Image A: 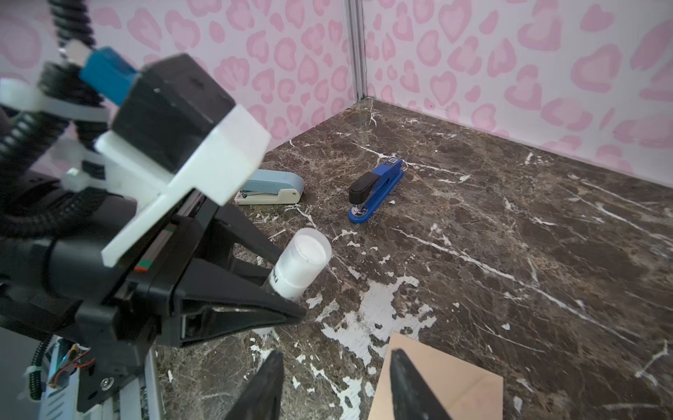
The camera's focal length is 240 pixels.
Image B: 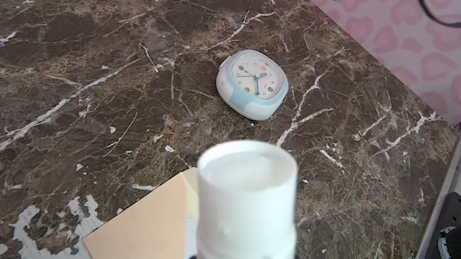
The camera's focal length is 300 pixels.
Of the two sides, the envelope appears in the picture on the left.
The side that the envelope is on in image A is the right.
